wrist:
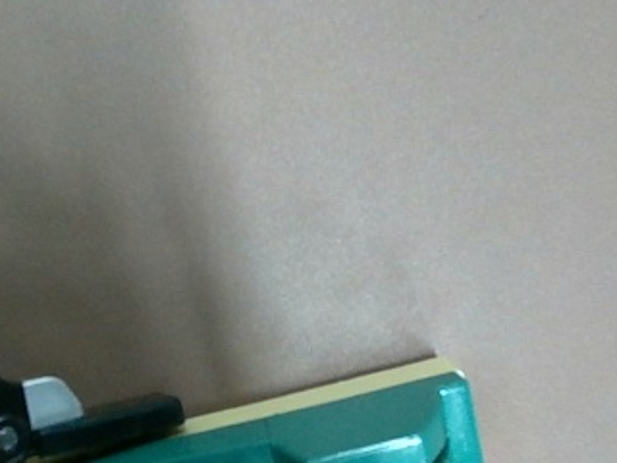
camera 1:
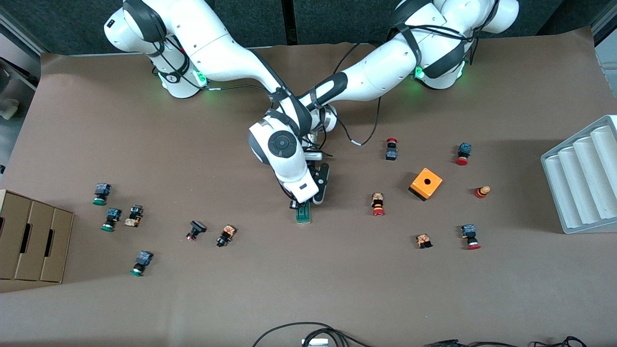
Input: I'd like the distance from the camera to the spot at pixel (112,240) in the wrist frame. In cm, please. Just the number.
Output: 20.5
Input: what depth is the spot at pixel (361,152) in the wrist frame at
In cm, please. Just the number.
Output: 21.5
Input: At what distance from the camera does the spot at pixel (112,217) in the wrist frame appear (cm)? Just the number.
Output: 20.5
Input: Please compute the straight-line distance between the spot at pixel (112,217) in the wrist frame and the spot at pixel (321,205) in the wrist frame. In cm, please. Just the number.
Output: 5.8
